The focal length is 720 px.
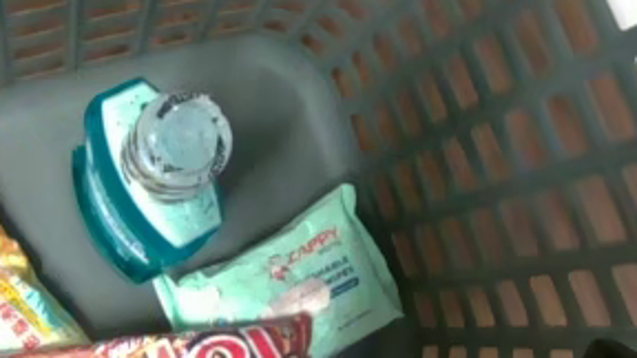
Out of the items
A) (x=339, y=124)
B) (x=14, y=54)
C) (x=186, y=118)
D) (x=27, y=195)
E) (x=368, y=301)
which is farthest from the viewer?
(x=339, y=124)

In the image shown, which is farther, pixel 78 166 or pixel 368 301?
pixel 368 301

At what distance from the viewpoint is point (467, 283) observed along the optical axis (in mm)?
375

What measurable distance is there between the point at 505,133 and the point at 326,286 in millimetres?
127

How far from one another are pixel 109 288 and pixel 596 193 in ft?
0.77

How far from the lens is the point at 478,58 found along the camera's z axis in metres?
0.32

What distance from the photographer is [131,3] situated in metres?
0.33

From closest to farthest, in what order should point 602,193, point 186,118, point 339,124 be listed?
point 186,118 → point 602,193 → point 339,124

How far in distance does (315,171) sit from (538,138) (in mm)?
151

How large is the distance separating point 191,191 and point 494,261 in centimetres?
17.7

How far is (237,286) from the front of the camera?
0.37m

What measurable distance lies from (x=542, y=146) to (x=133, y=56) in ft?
0.71

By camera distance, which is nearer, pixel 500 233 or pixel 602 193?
pixel 602 193

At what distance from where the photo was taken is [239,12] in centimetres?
38.7

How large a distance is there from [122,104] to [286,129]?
176 mm

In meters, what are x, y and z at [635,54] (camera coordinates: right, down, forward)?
(0.108, -0.044, 0.260)

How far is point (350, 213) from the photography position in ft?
1.31

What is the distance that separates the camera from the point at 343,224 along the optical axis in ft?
1.30

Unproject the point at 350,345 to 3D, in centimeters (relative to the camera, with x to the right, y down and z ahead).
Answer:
(1.6, 9.0, 40.2)

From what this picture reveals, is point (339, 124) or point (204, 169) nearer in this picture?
point (204, 169)

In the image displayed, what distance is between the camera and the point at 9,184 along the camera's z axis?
0.36 metres

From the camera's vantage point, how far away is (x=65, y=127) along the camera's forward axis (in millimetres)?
374

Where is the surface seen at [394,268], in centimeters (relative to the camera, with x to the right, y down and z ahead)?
(4.2, 5.0, 42.3)
